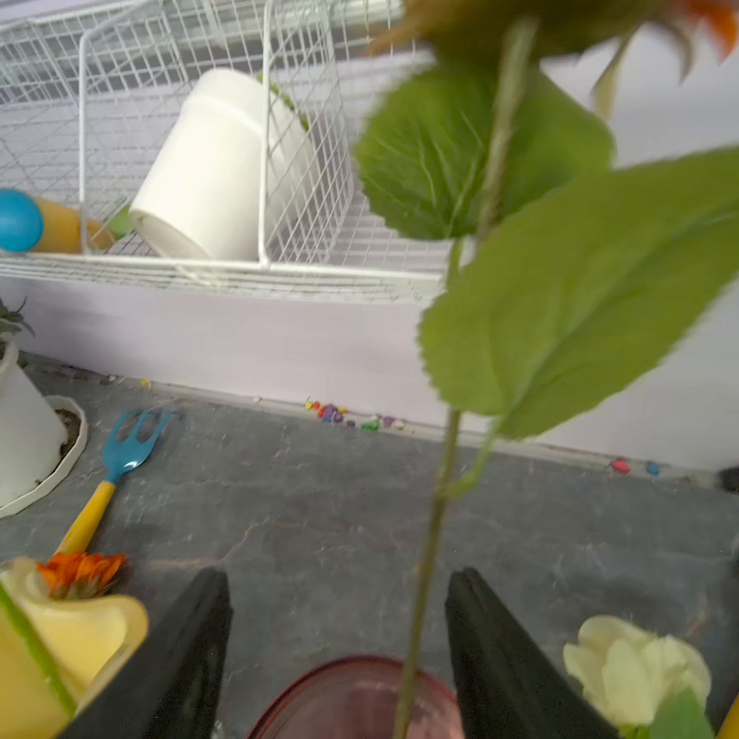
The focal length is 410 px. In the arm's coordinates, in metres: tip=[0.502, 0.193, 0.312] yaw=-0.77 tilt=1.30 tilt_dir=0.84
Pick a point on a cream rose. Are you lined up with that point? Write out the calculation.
Cream rose: pixel (637, 660)
Spot straight below the gripper: (367, 691)
Error right in the image: about 0.175 m
Error up in the image: about 0.048 m
Image right, in the arm's axes = (cos(yaw), sin(yaw)) = (cos(-0.77), sin(-0.77)) = (0.718, -0.696)
Image up, in the arm's axes = (-sin(yaw), cos(yaw)) = (0.696, 0.718)
Move = error right * image right + error up * image up = 0.175 * (0.718, -0.696) + 0.048 * (0.696, 0.718) = (0.159, -0.087) m
Target = tip + move = (0.502, 0.193) + (0.159, -0.087) = (0.661, 0.106) m
Length of the move = sqrt(0.159^2 + (-0.087)^2) = 0.181 m
Lined up (within 0.02 m)? 0.181 >= 0.02, so no
